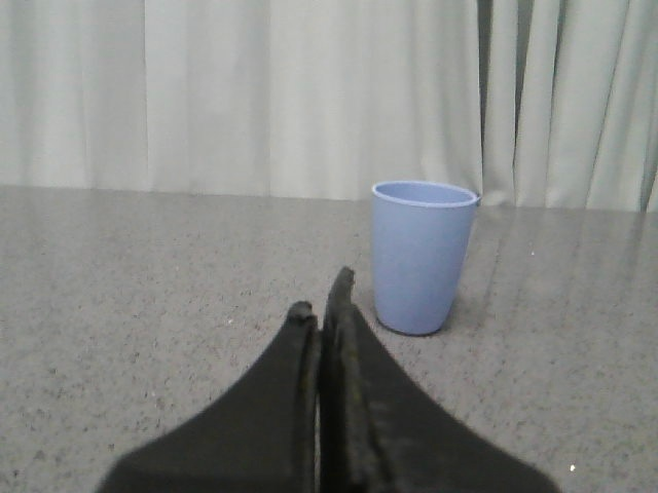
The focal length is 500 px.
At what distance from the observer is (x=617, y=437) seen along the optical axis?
0.287 meters

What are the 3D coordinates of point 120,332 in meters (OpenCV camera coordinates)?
(-0.152, 0.079, 0.369)

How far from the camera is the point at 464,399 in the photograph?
12.38 inches

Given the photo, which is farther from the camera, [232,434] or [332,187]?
[332,187]

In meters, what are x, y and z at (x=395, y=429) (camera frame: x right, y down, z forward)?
(0.009, 0.027, 0.066)

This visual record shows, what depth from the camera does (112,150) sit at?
0.755m

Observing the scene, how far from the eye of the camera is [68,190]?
2.513ft

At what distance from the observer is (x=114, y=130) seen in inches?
29.34

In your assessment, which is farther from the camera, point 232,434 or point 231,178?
point 231,178

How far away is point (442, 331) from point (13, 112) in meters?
0.681

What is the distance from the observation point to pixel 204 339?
1.197ft

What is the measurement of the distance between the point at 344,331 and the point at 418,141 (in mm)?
717

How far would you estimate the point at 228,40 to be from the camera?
2.356 feet

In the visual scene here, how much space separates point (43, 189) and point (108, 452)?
625 mm

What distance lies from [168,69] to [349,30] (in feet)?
0.868

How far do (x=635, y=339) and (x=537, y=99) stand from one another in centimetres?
47.7

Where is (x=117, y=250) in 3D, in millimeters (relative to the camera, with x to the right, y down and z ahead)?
(-223, 28, 534)

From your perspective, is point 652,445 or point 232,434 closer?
point 232,434

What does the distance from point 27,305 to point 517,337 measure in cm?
38.6

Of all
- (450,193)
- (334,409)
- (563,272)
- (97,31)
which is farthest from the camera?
(97,31)

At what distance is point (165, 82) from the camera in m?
0.728

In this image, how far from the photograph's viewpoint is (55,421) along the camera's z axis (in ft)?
0.898

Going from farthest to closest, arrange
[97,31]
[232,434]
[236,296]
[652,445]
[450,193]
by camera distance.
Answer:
[97,31] > [236,296] > [450,193] > [652,445] > [232,434]
